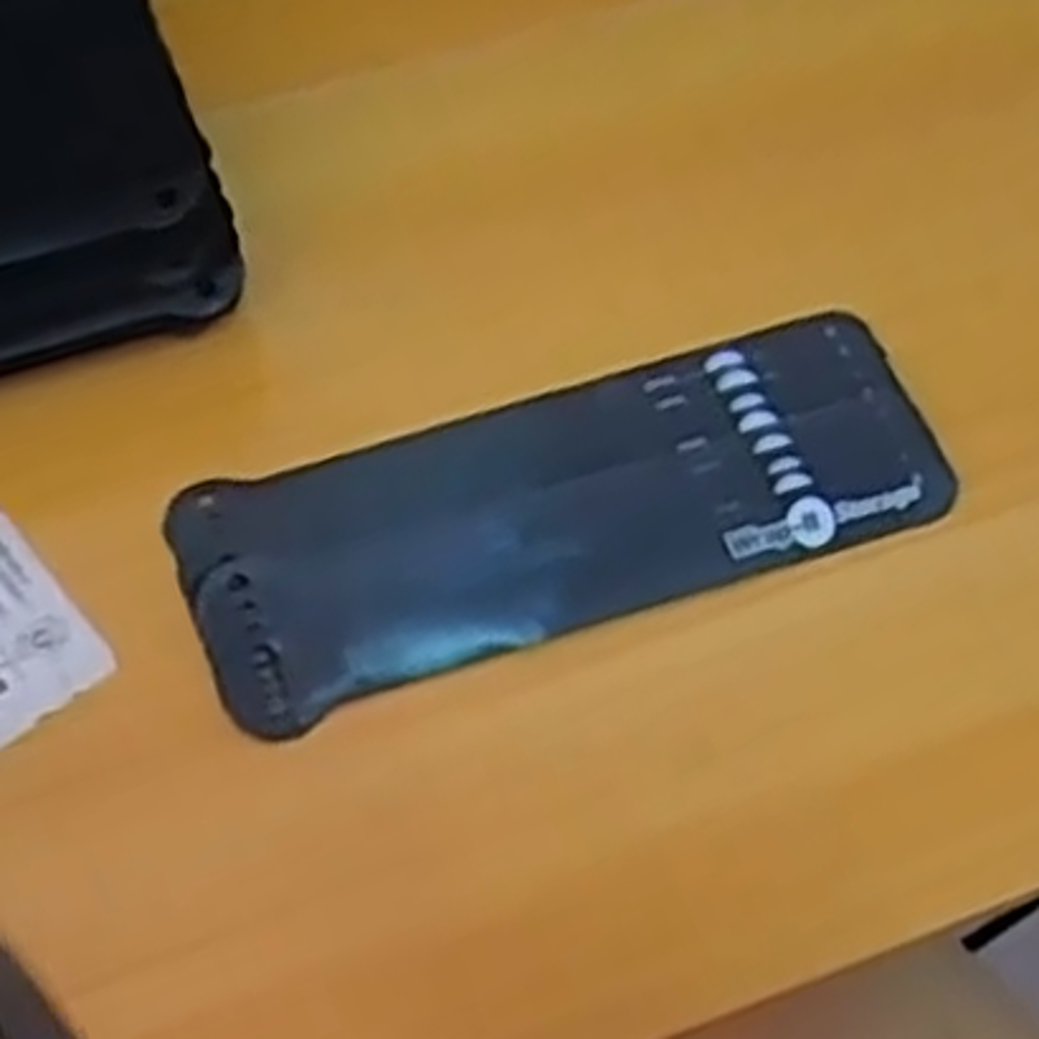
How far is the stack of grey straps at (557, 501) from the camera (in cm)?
44.8
